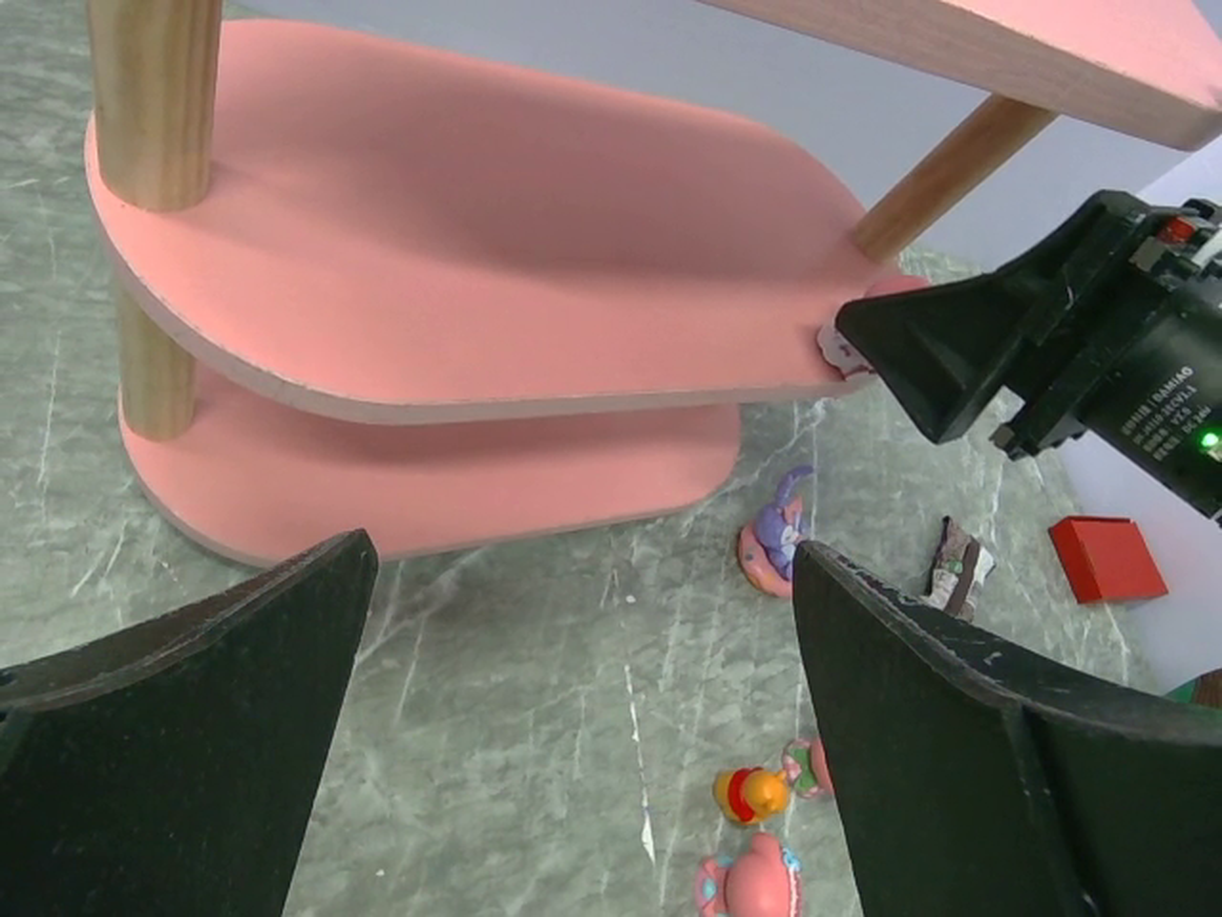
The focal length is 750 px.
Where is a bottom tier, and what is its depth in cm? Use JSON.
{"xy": [264, 478], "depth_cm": 38.0}
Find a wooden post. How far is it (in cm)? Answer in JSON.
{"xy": [999, 128], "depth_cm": 35.7}
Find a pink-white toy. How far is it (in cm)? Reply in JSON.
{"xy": [757, 883], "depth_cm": 38.7}
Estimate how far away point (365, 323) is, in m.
0.249
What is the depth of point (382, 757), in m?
0.375
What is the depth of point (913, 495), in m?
0.673
